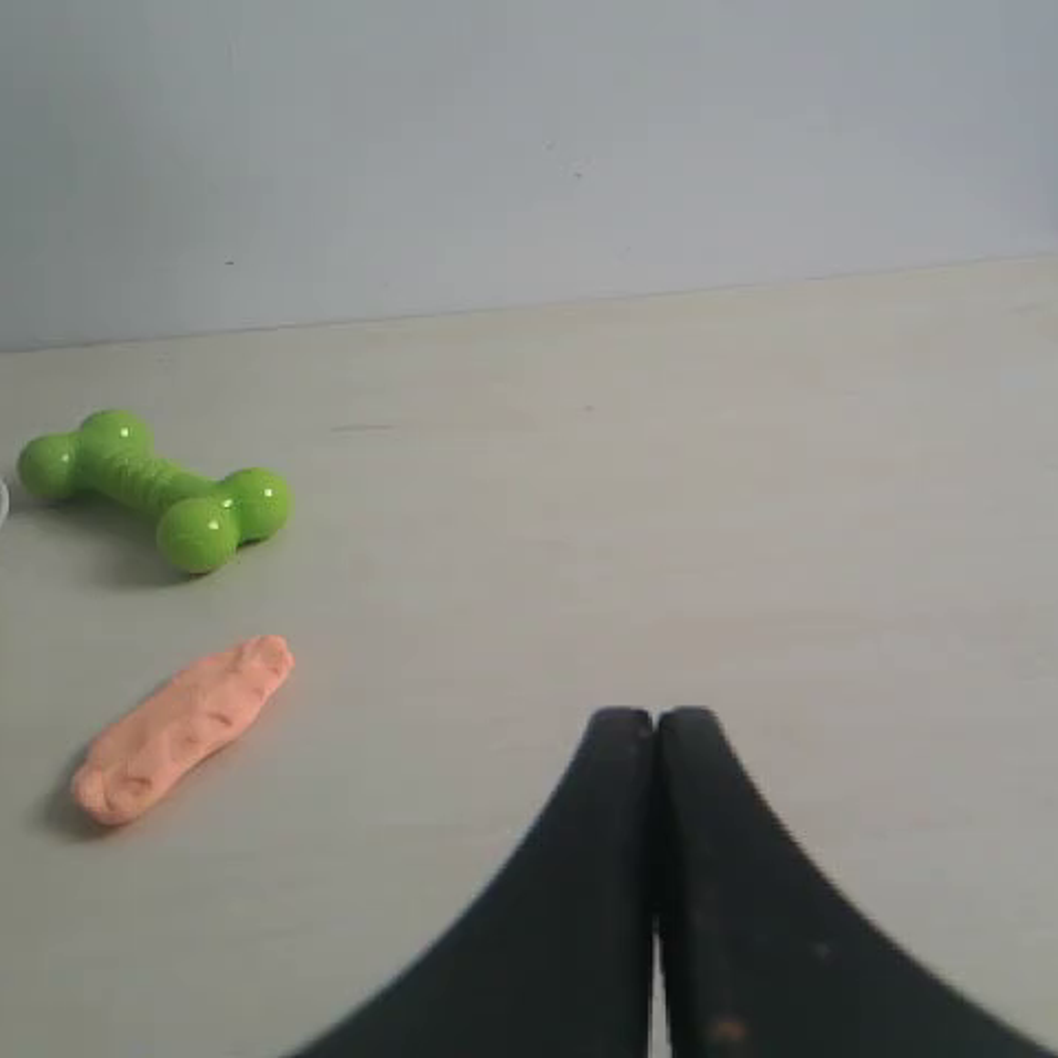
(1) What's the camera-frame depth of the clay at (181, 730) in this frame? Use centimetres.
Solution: 36.5 centimetres
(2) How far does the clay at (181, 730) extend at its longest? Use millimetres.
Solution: 85 millimetres
